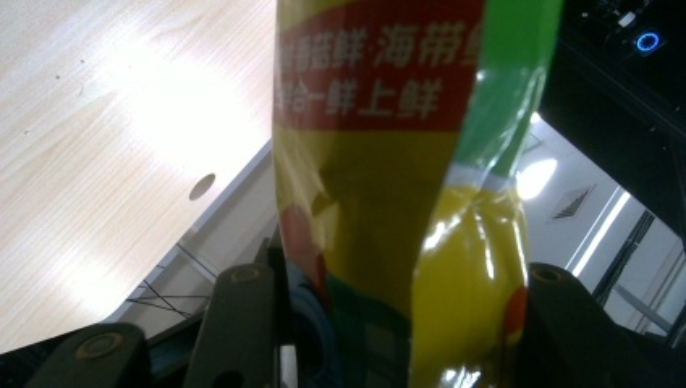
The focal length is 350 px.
<question>Range to the spot at column 259, row 311?</question>
<answer>7 centimetres</answer>
<question>The spot at column 436, row 244 is how far from the spot at column 251, row 107?</question>
<answer>44 centimetres</answer>
<question>quick check: the spot at column 623, row 274 or the packet located at column 381, row 162 closer to cam?</question>
<answer>The packet located at column 381, row 162</answer>
<question>Find out if the spot at column 251, row 107 is farther than 100 centimetres from the camera
(yes/no)</question>
<answer>No</answer>
<question>The packet located at column 381, row 162 to the spot at column 259, row 311, how far?</question>
<answer>4 centimetres</answer>
<question>Ranking the spot at column 182, row 291 and the spot at column 38, row 156 by distance from the camera, which comes out farther?</question>
<answer>The spot at column 182, row 291</answer>
